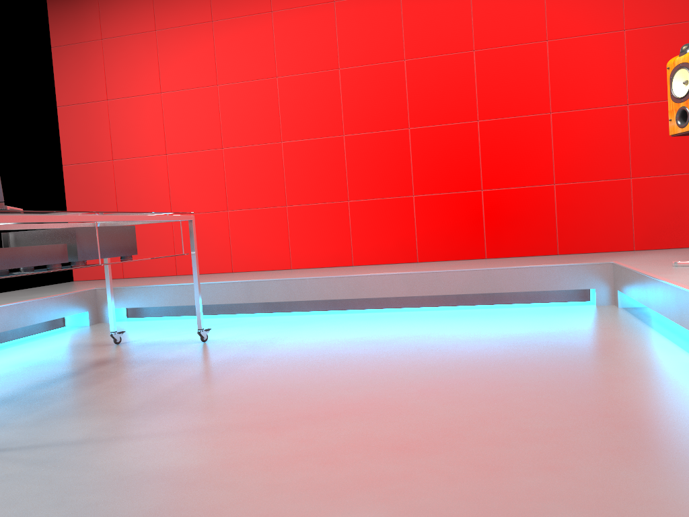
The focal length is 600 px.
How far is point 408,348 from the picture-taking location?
2.66 meters

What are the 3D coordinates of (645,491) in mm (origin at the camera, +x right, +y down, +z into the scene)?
(595, 460, 1180)

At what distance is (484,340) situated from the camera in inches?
107

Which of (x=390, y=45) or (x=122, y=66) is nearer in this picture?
(x=390, y=45)

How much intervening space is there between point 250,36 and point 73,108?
1.68 meters

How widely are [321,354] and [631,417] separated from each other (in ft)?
4.51

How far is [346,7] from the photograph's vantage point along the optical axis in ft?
14.7

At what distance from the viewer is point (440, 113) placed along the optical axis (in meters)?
4.37

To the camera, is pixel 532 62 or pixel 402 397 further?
pixel 532 62

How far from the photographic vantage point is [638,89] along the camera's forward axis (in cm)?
405

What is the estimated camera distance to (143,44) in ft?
16.0

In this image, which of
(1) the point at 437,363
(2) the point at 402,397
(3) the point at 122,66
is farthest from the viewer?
(3) the point at 122,66

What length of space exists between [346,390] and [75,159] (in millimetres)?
4032

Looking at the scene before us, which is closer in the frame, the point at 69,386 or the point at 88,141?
the point at 69,386

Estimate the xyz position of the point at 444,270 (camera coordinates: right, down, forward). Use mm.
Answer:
(610, 76, 3642)

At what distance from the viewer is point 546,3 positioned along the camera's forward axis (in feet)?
13.6

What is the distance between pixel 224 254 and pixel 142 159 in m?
1.06

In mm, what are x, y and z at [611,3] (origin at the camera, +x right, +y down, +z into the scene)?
(1811, -1729, 4051)

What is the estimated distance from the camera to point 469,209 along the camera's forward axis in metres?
4.36

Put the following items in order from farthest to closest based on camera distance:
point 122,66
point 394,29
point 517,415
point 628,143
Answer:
point 122,66
point 394,29
point 628,143
point 517,415

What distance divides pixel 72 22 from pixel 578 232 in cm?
440

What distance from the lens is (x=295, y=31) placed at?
15.0 ft

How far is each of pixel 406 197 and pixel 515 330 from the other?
1.80 metres
